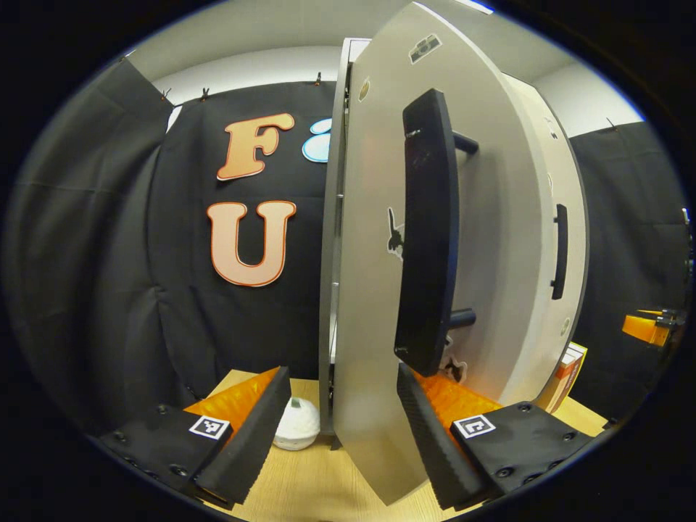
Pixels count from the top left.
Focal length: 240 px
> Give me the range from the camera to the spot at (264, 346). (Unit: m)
0.780 m
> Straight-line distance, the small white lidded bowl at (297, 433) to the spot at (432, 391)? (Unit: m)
0.415 m
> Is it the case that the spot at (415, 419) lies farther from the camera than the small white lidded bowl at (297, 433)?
no
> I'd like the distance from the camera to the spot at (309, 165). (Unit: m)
0.732 m
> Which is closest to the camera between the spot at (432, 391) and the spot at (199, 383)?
the spot at (432, 391)
